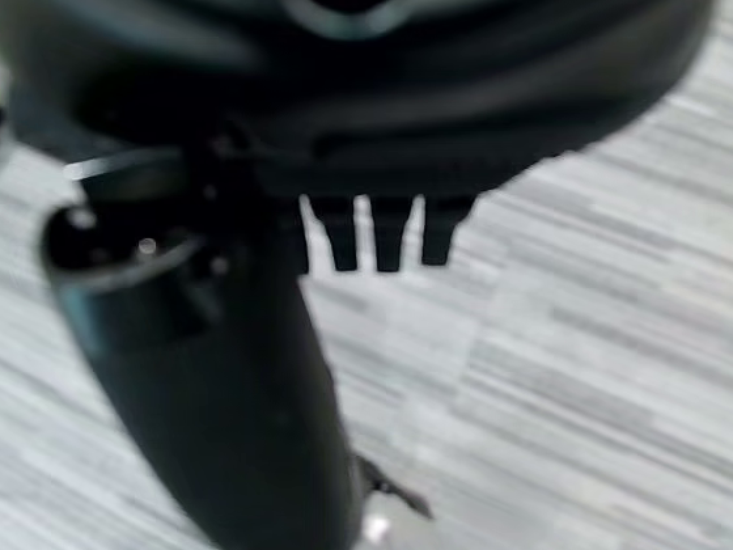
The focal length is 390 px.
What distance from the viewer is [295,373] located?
8.0cm

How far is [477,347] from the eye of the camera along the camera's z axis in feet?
2.028

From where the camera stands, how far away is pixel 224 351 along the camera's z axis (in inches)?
2.72

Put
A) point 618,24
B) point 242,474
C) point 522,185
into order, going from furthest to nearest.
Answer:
point 522,185 → point 242,474 → point 618,24

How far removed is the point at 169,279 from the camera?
0.203 ft

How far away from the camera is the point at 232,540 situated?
0.292 ft

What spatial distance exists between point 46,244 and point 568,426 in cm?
65.3

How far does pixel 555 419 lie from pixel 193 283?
2.075ft

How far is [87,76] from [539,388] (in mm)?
646

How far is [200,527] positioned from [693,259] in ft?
2.590

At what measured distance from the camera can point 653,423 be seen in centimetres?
55.5

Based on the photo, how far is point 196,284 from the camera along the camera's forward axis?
0.209 feet

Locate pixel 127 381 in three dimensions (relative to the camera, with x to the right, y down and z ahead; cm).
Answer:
(-4.0, 1.8, 6.8)

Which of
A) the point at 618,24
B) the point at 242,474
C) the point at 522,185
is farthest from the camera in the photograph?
the point at 522,185

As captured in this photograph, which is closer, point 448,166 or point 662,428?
point 448,166

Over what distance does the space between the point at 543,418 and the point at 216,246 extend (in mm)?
625

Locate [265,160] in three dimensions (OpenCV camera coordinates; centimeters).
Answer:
(-1.6, -1.9, 6.5)

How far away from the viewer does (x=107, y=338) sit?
6.4 centimetres

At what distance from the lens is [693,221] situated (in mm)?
644

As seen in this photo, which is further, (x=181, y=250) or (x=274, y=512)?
(x=274, y=512)

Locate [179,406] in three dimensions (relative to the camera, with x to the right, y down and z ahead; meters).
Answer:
(-0.033, 0.023, 0.071)

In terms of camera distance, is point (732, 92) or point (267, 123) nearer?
point (267, 123)
